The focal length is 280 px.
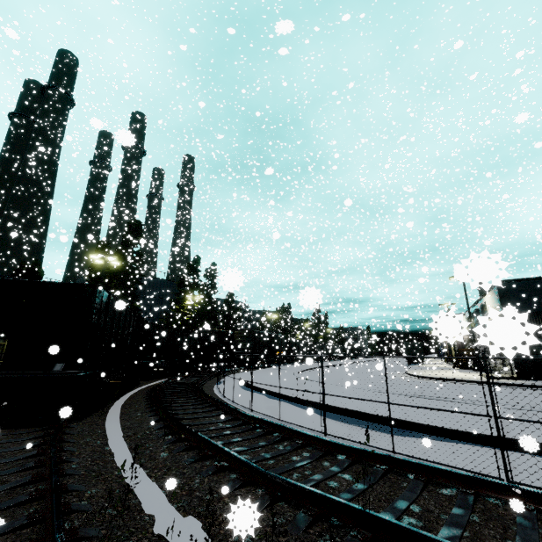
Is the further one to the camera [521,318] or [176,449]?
[176,449]

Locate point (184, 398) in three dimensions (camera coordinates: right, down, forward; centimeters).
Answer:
(-407, 602, 1314)

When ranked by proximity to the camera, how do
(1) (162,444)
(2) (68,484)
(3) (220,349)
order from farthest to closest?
(3) (220,349), (1) (162,444), (2) (68,484)

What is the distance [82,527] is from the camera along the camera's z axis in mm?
3286

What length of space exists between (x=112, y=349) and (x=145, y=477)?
28.2 feet

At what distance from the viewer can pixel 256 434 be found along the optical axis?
23.5 ft

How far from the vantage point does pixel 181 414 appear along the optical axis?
31.8 ft

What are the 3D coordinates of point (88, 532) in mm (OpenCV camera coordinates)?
(-2130, 3051, 3215)

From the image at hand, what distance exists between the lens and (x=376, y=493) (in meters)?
4.30

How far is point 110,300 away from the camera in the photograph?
11.1 metres

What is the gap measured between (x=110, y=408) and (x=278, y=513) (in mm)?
10191

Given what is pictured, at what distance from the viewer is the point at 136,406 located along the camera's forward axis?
1126 centimetres

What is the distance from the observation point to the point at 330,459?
5.60 metres

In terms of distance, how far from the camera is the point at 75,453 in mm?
5877

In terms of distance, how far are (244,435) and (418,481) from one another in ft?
14.0

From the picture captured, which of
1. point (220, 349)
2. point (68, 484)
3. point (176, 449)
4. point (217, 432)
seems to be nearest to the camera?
point (68, 484)

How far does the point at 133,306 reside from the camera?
3703 cm

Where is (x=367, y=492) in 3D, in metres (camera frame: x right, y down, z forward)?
(1.49, 3.43, 4.32)

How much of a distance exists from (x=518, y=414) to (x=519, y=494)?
7816mm

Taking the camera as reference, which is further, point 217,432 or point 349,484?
point 217,432

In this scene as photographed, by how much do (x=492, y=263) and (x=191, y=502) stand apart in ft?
16.5

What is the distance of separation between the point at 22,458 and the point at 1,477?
2.81ft

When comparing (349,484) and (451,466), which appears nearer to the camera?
(349,484)
